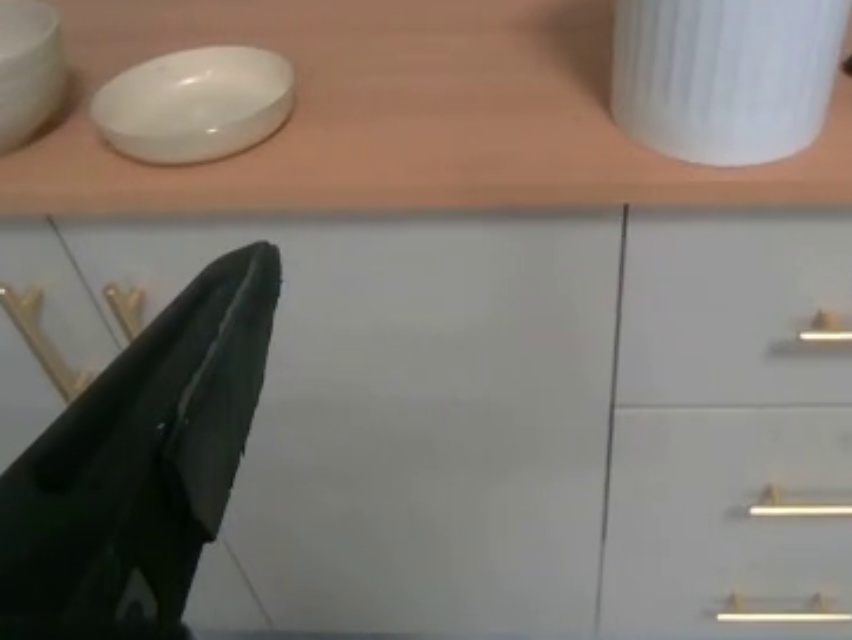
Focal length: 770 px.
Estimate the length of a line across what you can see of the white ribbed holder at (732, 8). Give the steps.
Physical size ~ 13.1 cm
Edge pixels: (617, 0), (845, 16)
Apparent size = sqrt((845 - 617)**2 + (16 - 0)**2) = 229 px
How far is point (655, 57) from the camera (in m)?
0.460
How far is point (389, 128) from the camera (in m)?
0.522
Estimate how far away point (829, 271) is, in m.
0.527
